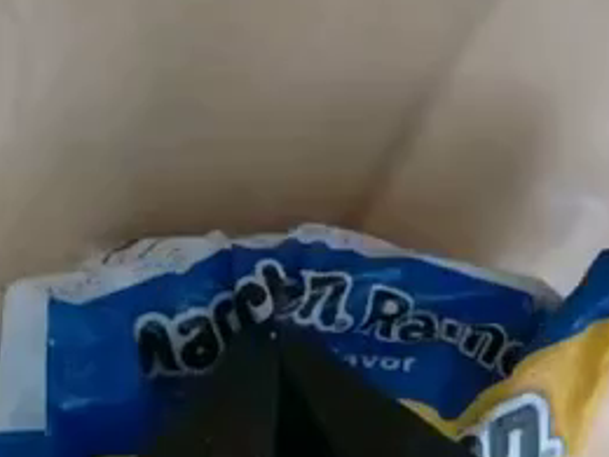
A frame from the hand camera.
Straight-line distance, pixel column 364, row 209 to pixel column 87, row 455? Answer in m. 0.065 m
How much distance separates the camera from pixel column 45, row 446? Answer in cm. 9.7 cm
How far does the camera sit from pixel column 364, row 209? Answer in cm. 13.8 cm
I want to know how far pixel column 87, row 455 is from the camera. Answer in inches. 3.9 in
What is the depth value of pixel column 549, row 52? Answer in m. 0.123 m
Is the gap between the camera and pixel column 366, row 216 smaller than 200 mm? Yes
